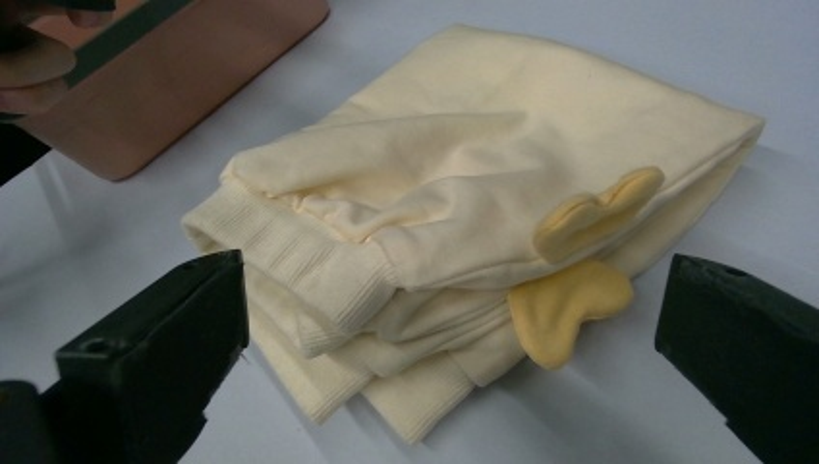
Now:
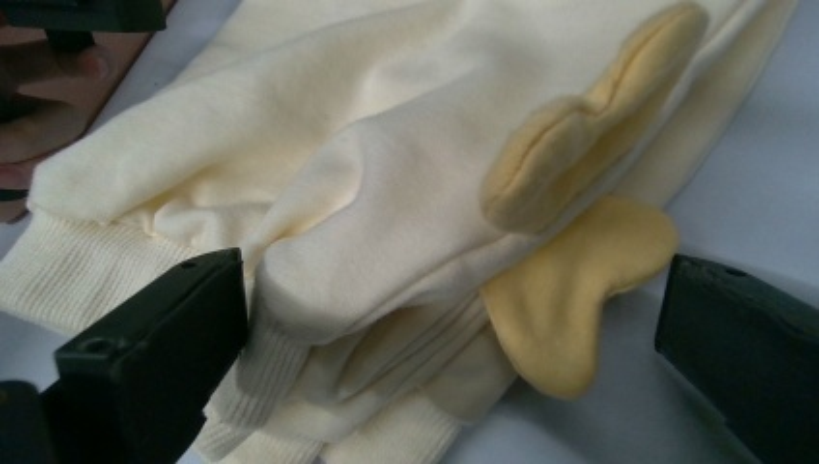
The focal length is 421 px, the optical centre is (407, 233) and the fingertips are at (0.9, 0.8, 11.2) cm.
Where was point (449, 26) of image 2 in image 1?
[514, 133]
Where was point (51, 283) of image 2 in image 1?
[231, 221]
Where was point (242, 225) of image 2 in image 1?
[362, 214]
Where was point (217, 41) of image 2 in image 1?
[350, 103]
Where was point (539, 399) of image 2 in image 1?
[527, 383]
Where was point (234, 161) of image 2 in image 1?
[357, 180]
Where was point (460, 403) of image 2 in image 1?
[479, 369]
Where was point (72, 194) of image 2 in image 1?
[260, 173]
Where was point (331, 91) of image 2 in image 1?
[430, 153]
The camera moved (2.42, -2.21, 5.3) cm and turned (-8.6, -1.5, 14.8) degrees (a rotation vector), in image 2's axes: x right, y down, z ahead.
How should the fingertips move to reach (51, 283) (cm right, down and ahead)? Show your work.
In image 1: (231, 221)
Lens distortion: small
Without the rotation = (231, 221) rotated by (8.6, 1.5, -14.8) degrees = (237, 202)
Shift in x = 237 - 51 = 186 px
Pixels from centre = 237 - 407 = -170 px
Depth = (focal length × move right - pixels from centre × move ahead) / shift = (421 × 2.42 - (-170) × 5.3) / 186 = (1018.82 - (-901)) / 186 = 1919.82 / 186 = 10.3 cm
Right of the camera = (x - centre x) × depth / focal length = (51 - 407) × 10.3 / 421 = -8.7 cm
Down from the camera = (y - centre y) × depth / focal length = (283 - 233) × 10.3 / 421 = 1.2 cm
From the fingertips = (right, down, depth) - fingertips = (-8.7, 1.2, 10.3) - (0.9, 0.8, 11.2) = (-9.6, 0.4, -0.9) cm
If I closed now, would that point be between the fingertips? no
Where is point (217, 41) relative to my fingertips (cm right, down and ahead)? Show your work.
In image 1: (350, 103)
Lens distortion: small
Without the rotation = (350, 103) rotated by (8.6, 1.5, -14.8) degrees = (317, 50)
Shift in x = 317 - 217 = 100 px
Pixels from centre = 317 - 407 = -90 px
Depth = (focal length × move right - pixels from centre × move ahead) / shift = (421 × 2.42 - (-90) × 5.3) / 100 = (1018.82 - (-477)) / 100 = 1495.82 / 100 = 15.0 cm
Right of the camera = (x - centre x) × depth / focal length = (217 - 407) × 15.0 / 421 = -6.8 cm
Down from the camera = (y - centre y) × depth / focal length = (41 - 233) × 15.0 / 421 = -6.8 cm
From the fingertips = (right, down, depth) - fingertips = (-6.8, -6.8, 15.0) - (0.9, 0.8, 11.2) = (-7.7, -7.6, 3.8) cm
If I closed now, would that point be between the fingertips? no
